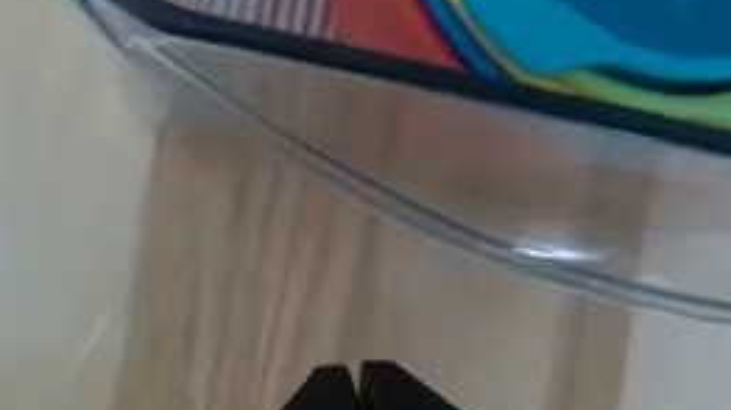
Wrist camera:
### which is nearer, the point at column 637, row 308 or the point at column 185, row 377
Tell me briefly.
The point at column 185, row 377.

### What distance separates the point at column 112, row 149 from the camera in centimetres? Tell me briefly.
It's roughly 17.4 cm from the lens.

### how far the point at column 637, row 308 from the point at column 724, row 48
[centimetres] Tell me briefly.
The distance is about 7.8 cm.

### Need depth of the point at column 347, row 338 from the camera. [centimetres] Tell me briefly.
Roughly 18.3 cm.

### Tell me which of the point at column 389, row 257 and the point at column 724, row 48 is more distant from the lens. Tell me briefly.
Probably the point at column 389, row 257.

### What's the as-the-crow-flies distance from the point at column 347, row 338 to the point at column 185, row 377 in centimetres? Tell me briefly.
It comes to 3.3 cm.

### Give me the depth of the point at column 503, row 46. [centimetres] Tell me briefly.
About 12.3 cm from the camera.

